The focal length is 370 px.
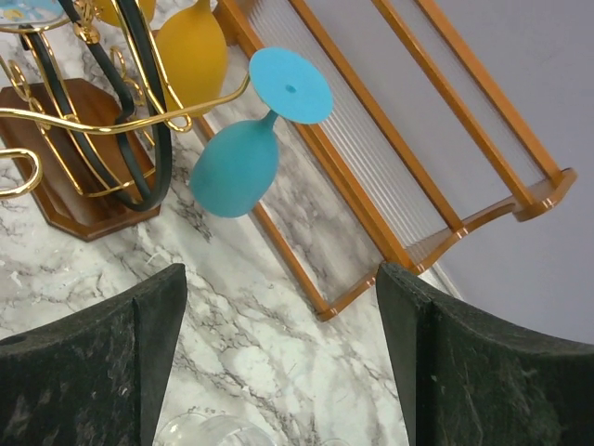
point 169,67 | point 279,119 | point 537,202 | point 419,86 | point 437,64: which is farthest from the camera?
point 279,119

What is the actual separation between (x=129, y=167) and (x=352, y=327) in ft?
1.216

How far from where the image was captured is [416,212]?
48.0 cm

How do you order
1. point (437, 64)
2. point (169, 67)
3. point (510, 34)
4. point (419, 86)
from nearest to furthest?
point (169, 67) < point (437, 64) < point (510, 34) < point (419, 86)

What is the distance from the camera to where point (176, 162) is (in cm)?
51.4

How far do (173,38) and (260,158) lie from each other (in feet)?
0.461

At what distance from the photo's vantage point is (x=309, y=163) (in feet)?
2.065

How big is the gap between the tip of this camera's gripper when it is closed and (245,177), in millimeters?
220

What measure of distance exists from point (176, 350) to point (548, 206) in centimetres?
40.7

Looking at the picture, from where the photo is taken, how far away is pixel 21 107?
429 mm

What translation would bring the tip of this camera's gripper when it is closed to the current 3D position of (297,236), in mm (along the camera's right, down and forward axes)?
(5, 0, 409)

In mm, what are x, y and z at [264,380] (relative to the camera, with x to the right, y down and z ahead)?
(-43, 191, 448)

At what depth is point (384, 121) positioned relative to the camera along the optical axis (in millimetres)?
510

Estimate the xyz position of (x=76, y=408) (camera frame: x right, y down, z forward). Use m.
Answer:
(-0.045, 0.037, 0.073)

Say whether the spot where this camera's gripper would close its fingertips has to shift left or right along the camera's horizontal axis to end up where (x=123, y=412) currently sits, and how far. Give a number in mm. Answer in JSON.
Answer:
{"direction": "left", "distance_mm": 38}

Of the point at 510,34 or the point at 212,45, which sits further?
the point at 510,34

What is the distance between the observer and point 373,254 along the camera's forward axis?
61.4 centimetres

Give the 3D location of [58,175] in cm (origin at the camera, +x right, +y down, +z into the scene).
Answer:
(-27.5, -5.7, 41.4)

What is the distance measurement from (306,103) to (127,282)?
11.45 inches

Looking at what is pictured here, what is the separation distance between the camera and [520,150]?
0.395 meters

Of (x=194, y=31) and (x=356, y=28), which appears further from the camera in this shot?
(x=356, y=28)

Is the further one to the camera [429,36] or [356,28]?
[356,28]

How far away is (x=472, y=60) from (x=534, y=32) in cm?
13.2

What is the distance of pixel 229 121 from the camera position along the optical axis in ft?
1.917

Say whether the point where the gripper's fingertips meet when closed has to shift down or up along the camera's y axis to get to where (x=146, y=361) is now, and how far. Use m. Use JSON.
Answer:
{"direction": "down", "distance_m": 0.022}

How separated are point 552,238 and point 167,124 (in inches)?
22.03

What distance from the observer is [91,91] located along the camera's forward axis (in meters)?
0.482
